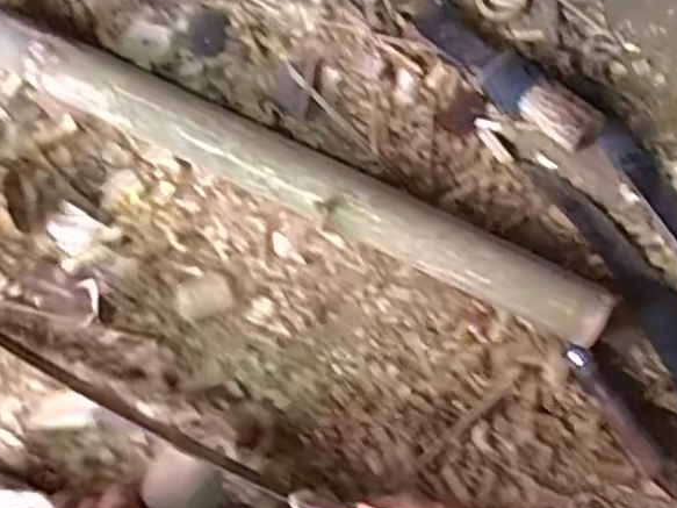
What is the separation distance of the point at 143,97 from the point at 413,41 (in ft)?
0.832

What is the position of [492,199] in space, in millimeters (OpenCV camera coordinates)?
(138, -49, 667)

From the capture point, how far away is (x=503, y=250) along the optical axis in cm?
58.7

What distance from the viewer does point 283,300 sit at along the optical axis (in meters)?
0.640

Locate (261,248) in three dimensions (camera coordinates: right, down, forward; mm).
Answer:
(-63, -5, 664)

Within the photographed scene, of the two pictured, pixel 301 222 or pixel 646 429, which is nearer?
pixel 646 429

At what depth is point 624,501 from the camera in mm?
564

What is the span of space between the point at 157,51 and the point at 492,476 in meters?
0.482

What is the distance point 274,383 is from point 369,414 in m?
0.080

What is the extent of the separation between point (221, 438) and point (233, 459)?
0.081 feet

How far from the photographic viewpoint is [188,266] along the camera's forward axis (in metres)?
0.660

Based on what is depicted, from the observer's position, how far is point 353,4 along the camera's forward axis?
2.415 ft

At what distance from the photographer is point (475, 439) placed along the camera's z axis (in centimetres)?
59.1

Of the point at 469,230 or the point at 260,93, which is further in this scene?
the point at 260,93

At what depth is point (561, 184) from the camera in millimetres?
666

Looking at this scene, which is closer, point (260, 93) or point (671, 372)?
point (671, 372)

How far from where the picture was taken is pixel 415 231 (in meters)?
0.600

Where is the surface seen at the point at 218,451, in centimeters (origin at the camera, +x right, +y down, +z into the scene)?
(-8.6, 14.6, 59.2)

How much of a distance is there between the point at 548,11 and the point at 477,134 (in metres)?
0.159

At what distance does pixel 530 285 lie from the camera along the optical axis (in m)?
0.577

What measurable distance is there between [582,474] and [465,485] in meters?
0.091
